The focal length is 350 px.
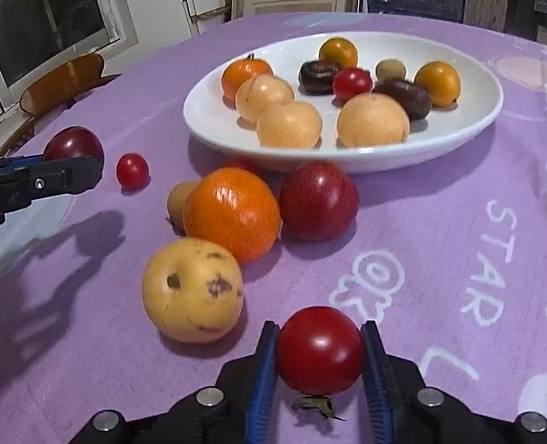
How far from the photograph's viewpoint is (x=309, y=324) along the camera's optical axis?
105 millimetres

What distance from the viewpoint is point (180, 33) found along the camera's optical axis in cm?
138.7

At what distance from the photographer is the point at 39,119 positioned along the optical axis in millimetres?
974

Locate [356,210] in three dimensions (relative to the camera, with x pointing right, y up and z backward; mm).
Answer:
(41, 6, -169)

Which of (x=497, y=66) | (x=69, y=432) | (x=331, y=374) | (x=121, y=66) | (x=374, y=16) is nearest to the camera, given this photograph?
(x=331, y=374)

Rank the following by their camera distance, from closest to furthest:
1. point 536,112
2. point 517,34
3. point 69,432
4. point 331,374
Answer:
point 331,374 → point 69,432 → point 536,112 → point 517,34

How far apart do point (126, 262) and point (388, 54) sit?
12.51 inches

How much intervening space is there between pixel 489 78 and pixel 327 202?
19.8 cm

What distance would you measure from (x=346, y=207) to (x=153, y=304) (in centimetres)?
9.9

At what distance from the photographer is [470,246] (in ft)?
0.523

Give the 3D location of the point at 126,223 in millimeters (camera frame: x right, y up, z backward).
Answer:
(-104, 0, -229)

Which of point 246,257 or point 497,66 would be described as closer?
point 246,257

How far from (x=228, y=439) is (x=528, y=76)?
0.460 metres

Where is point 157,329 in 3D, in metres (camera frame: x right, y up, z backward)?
(-0.060, -0.053, -0.163)

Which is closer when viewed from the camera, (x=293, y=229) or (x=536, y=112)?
(x=293, y=229)

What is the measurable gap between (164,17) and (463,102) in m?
1.482

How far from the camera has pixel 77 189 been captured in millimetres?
168

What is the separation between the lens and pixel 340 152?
6.72 inches

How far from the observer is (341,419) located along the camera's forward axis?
0.378 feet

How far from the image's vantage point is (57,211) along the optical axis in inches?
10.60

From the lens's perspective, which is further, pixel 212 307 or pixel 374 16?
pixel 374 16

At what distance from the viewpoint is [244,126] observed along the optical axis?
0.273 meters

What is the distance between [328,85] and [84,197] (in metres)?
0.233
